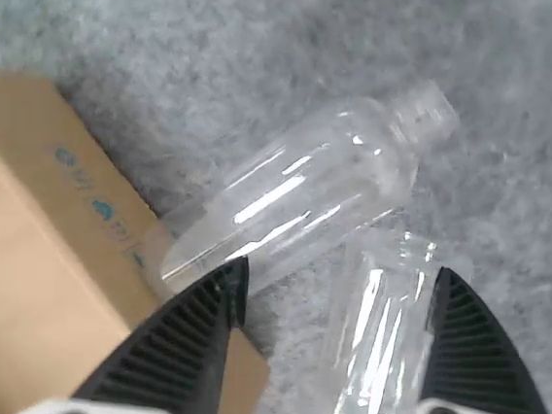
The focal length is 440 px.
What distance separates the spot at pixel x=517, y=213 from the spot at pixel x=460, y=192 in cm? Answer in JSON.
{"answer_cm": 2.1}

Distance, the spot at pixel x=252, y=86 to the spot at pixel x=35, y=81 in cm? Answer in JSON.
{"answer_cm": 8.7}

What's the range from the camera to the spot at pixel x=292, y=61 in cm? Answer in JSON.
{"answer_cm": 16.6}

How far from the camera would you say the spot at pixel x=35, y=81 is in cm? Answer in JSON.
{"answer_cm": 17.9}

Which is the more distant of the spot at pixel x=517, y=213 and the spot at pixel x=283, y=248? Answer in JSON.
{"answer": "spot at pixel x=283, y=248"}

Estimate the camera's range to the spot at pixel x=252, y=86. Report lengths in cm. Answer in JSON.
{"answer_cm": 17.2}

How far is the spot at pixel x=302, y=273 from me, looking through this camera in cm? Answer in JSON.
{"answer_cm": 18.3}

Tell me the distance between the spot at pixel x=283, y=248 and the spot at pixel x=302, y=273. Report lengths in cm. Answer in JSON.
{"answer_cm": 1.3}

